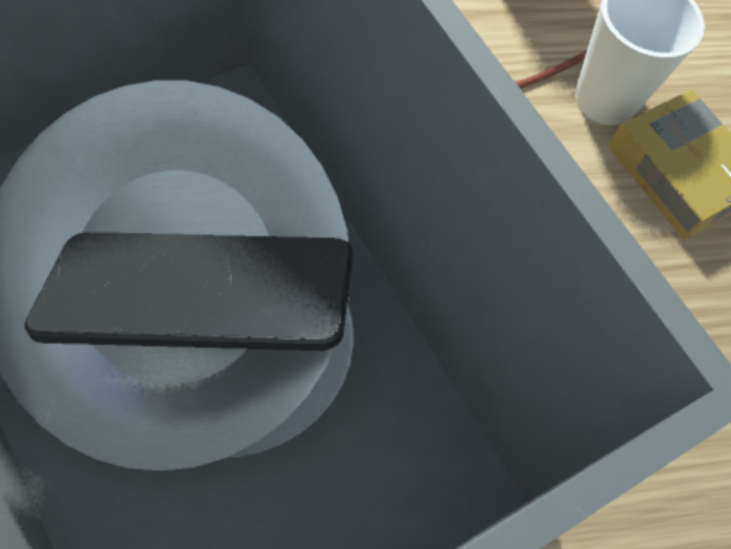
The cup near x=629, y=67 is at a depth of forty-nine centimetres.
Between the spot at x=95, y=354 and the phone near x=195, y=291, the one that comes first in depth is the phone near x=195, y=291.
From the viewpoint of this photo, the spot at x=66, y=443 is forty centimetres away.
Between the spot at x=63, y=539 and the spot at x=455, y=41, the lens is nearest to the spot at x=455, y=41.
From the viewpoint of this photo, the plate near x=150, y=185 is forty-two centimetres away.
